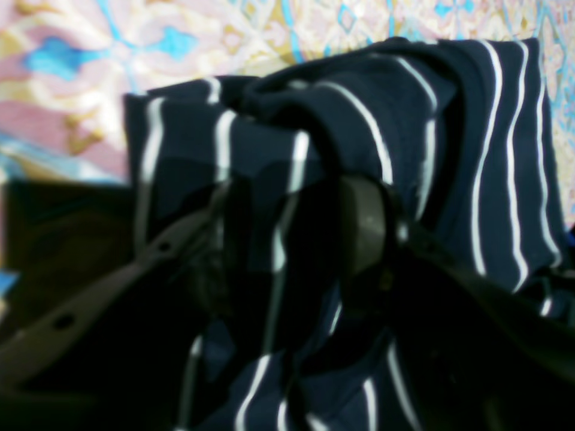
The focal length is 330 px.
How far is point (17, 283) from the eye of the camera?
0.424 feet

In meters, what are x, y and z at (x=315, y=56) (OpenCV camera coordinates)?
(0.016, -0.089, 0.182)

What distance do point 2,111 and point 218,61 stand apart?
8.7cm

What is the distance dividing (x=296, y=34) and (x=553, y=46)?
245 millimetres

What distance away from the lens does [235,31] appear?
161mm

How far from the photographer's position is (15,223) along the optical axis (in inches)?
5.02

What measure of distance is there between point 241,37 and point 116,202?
0.098 meters

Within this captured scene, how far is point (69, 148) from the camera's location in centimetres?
13.3

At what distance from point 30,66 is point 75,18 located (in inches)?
1.01

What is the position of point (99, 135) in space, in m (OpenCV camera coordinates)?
(-0.076, -0.033, 0.137)

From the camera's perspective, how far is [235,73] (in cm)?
16.2

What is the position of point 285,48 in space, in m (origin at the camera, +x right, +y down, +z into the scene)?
(-0.001, -0.089, 0.174)

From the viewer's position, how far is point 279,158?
11.2cm

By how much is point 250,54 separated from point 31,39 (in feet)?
0.287

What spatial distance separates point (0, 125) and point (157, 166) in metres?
0.059

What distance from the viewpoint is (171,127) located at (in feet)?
0.395

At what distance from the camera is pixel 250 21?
0.538 feet

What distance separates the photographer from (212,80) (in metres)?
0.152
